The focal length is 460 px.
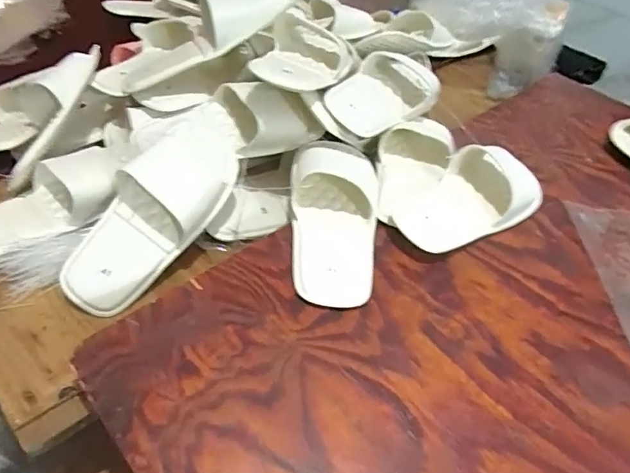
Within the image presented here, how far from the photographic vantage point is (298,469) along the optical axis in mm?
338

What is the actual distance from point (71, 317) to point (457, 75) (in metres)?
0.825

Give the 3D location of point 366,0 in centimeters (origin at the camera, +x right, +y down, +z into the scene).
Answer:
(12.3, -56.9, 111.6)

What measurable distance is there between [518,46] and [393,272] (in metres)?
0.575

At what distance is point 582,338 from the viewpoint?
0.455 metres

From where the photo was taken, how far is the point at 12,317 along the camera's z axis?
458 mm

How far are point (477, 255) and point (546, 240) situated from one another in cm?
9.8

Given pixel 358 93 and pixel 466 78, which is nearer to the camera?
pixel 358 93

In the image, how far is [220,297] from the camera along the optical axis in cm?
43.5

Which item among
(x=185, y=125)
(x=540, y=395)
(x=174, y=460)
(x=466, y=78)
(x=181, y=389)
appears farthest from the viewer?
(x=466, y=78)

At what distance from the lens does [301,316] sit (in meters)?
0.430

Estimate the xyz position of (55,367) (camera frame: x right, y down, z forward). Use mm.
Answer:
(-242, 122, 418)

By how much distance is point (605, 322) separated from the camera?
47.2 cm

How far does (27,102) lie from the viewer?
0.622 m

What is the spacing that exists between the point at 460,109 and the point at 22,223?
0.764 m

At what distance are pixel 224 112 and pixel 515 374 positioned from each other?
43.1 cm

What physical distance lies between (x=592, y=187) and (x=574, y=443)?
37.9 cm

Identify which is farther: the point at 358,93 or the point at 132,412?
the point at 358,93

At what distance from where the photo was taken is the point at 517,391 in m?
0.406

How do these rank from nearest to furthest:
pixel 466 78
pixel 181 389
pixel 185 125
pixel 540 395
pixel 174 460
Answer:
pixel 174 460
pixel 181 389
pixel 540 395
pixel 185 125
pixel 466 78

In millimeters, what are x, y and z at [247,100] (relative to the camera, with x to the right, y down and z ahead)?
(-79, -159, 533)

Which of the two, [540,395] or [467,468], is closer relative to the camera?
[467,468]

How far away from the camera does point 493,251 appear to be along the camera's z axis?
0.519 meters
